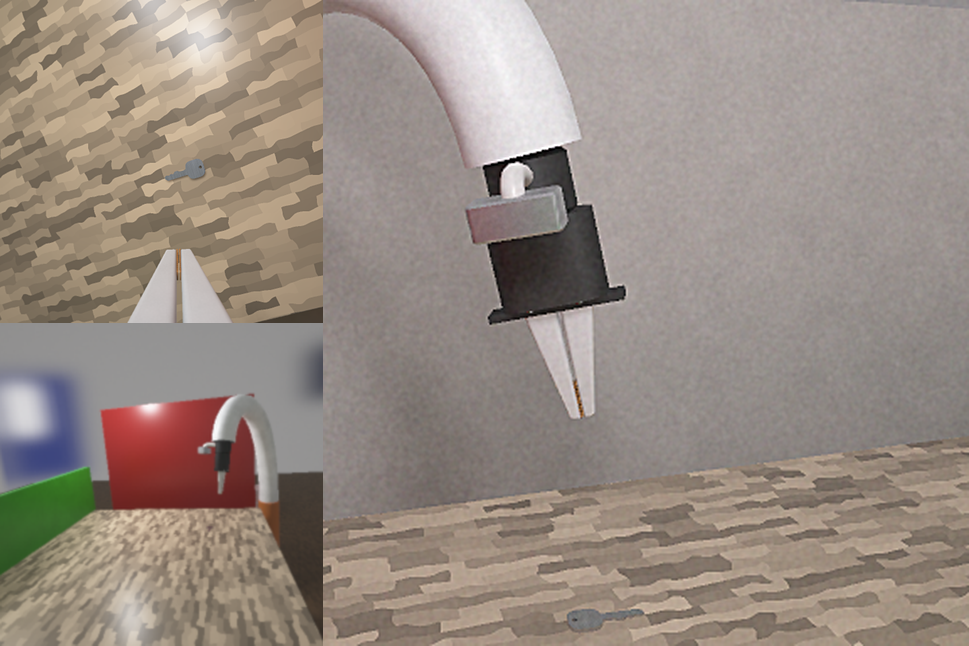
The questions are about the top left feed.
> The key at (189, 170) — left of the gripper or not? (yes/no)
No
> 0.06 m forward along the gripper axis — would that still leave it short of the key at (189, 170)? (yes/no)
Yes
